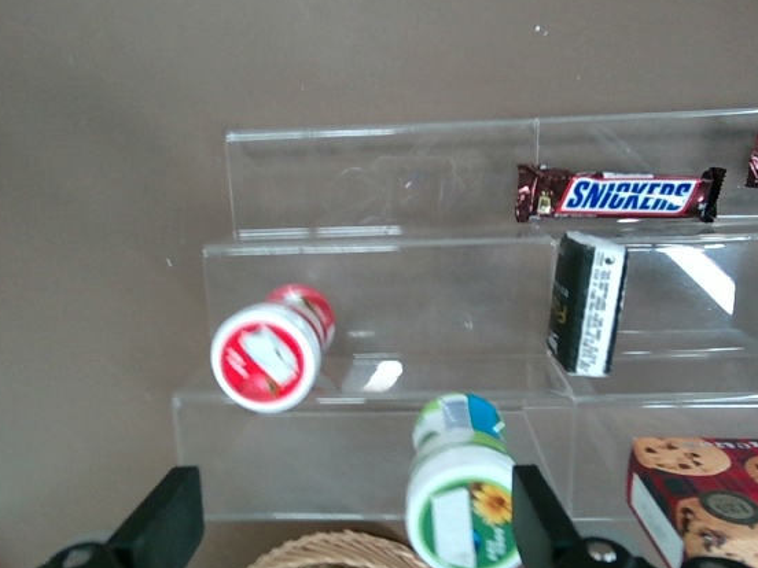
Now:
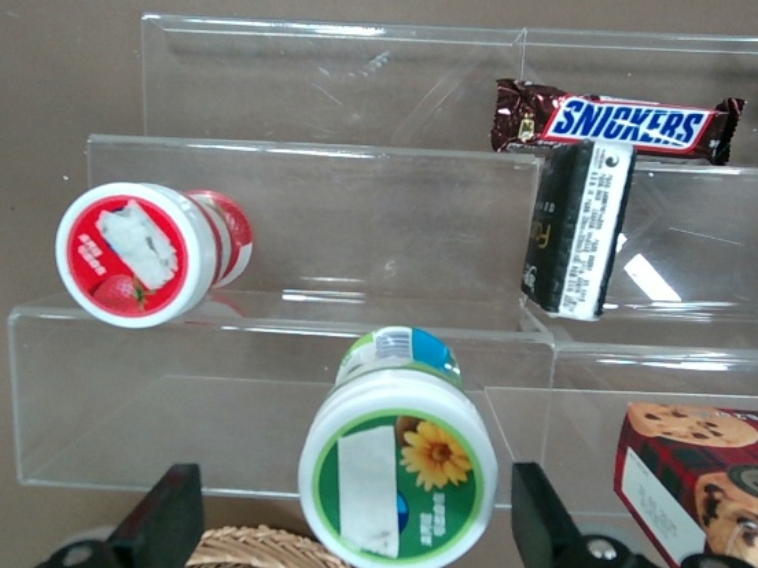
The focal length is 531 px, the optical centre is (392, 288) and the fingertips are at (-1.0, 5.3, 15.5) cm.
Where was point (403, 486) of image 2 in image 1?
[476, 526]
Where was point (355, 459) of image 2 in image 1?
[444, 510]
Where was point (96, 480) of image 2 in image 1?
[241, 512]
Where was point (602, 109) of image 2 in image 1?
[605, 185]
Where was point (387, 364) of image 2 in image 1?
[456, 438]
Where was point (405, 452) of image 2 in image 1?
[475, 503]
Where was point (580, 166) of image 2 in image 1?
[585, 265]
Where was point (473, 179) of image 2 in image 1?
[502, 258]
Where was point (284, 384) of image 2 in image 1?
[374, 438]
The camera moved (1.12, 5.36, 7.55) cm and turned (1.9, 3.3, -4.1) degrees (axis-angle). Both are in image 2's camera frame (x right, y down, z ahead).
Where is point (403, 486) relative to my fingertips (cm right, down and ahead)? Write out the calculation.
In image 1: (476, 526)
Lens distortion: small
Corrected for the turn = (476, 526) rotated by (-1.9, -3.3, 4.1) degrees = (428, 550)
Disparity in y = 550 − 486 = 64 px
Pixels from centre = 550 − 288 = 262 px
Depth = (focal length × move down − pixels from centre × move ahead) / disparity = (531 × 5.36 − 262 × 7.55) / 64 = (2846.16 − 1978.1) / 64 = 868.06 / 64 = 13.6 cm
Right of the camera = (x − centre x) × depth / focal length = (403 − 392) × 13.6 / 531 = 0.3 cm
Down from the camera = (y − centre y) × depth / focal length = (486 − 288) × 13.6 / 531 = 5.1 cm
Offset = (right, down, depth) − fingertips = (0.3, 5.1, 13.6) − (-1.0, 5.3, 15.5) = (1.3, -0.2, -1.9) cm
Would the fingertips close on that exact spot? yes
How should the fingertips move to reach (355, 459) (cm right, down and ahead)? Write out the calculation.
In image 1: (444, 510)
Lens distortion: small
Corrected for the turn = (444, 510) rotated by (-1.9, -3.3, 4.1) degrees = (397, 532)
Disparity in y = 532 − 459 = 73 px
Pixels from centre = 532 − 288 = 244 px
Depth = (focal length × move down − pixels from centre × move ahead) / disparity = (531 × 5.36 − 244 × 7.55) / 73 = (2846.16 − 1842.2) / 73 = 1003.96 / 73 = 13.8 cm
Right of the camera = (x − centre x) × depth / focal length = (355 − 392) × 13.8 / 531 = -1.0 cm
Down from the camera = (y − centre y) × depth / focal length = (459 − 288) × 13.8 / 531 = 4.4 cm
Offset = (right, down, depth) − fingertips = (-1.0, 4.4, 13.8) − (-1.0, 5.3, 15.5) = (0.0, -0.9, -1.7) cm
Would the fingertips close on that exact spot? maybe
